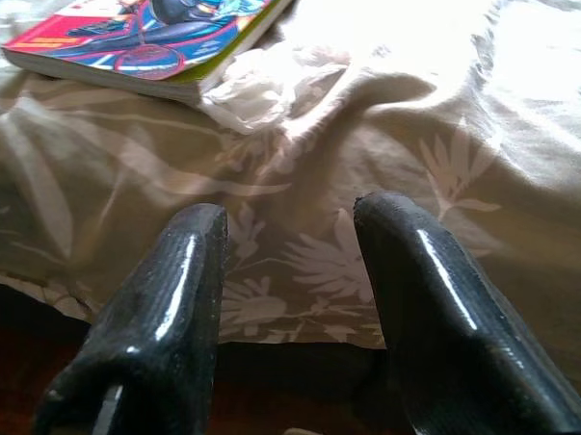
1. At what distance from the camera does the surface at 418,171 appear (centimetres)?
The camera is separated from the surface at 418,171 by 20.4 cm.
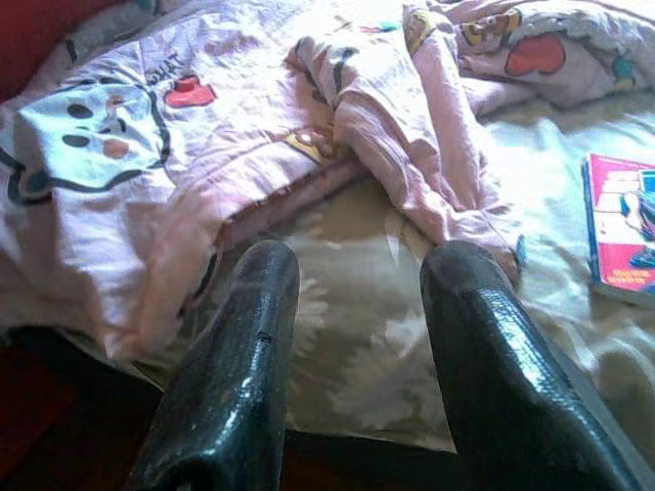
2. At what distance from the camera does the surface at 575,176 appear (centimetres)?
The camera is separated from the surface at 575,176 by 40.9 cm.
